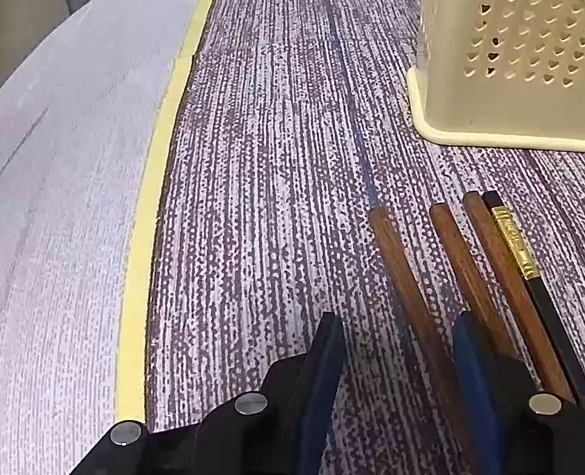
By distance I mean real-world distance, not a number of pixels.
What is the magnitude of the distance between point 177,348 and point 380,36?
20.4 centimetres

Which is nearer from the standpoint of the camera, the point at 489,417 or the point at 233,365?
the point at 489,417

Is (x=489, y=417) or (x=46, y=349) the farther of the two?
(x=46, y=349)

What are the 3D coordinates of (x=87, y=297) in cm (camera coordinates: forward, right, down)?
(14.6, -7.8, 2.2)

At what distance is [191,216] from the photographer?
0.533ft

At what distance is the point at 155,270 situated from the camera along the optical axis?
0.150 metres

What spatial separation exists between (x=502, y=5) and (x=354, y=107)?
0.087m

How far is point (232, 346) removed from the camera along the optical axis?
0.131 metres

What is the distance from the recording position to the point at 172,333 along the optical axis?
13.5 cm

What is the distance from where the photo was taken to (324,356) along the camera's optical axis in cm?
9.9

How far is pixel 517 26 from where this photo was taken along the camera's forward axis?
12.3 cm

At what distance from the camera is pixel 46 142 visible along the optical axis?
202 mm

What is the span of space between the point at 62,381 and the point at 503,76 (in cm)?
19.8

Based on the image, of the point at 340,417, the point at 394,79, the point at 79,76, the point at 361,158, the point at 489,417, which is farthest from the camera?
the point at 79,76

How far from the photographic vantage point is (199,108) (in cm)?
20.0

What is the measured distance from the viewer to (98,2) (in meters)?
0.314

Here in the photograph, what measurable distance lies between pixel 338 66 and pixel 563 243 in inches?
5.70

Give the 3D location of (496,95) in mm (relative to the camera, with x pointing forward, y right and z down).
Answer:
(151, 80, -58)

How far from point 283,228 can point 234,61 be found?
121mm

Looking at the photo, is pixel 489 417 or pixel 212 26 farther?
pixel 212 26

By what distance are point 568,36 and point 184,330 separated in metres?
0.172

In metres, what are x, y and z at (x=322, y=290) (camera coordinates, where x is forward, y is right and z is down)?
(0.139, 0.009, 0.017)

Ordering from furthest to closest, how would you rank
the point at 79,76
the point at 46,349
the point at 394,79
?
the point at 79,76, the point at 394,79, the point at 46,349
